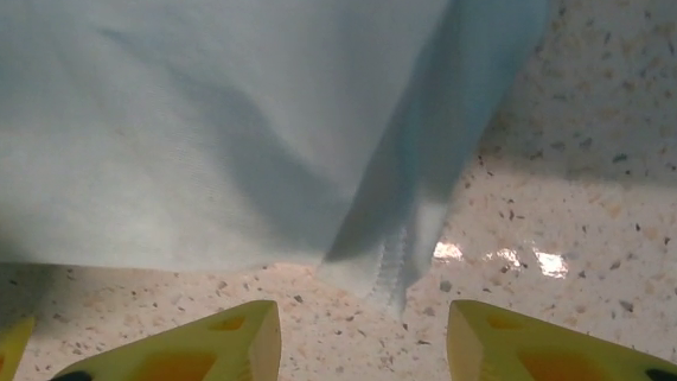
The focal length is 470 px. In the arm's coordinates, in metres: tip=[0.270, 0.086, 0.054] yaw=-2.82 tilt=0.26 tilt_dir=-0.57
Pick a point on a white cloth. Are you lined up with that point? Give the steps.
White cloth: pixel (248, 63)
Going straight down, the gripper lands at: (387, 233)
Gap right in the image ≈ -0.039 m
Gap up in the image ≈ 0.049 m
Image right, in the arm's axes = (cos(yaw), sin(yaw)) = (cos(-2.82), sin(-2.82)) = (-0.949, -0.316)
Image up, in the arm's axes = (-sin(yaw), cos(yaw)) = (0.316, -0.949)
Move = gap right * image right + gap up * image up = -0.039 * (-0.949, -0.316) + 0.049 * (0.316, -0.949) = (0.052, -0.034) m
New position = tip + move = (0.270, 0.086) + (0.052, -0.034) = (0.322, 0.052) m
Length of the move = sqrt(0.052^2 + (-0.034)^2) = 0.062 m
Lined up (within 0.02 m)? 0.062 >= 0.02, so no
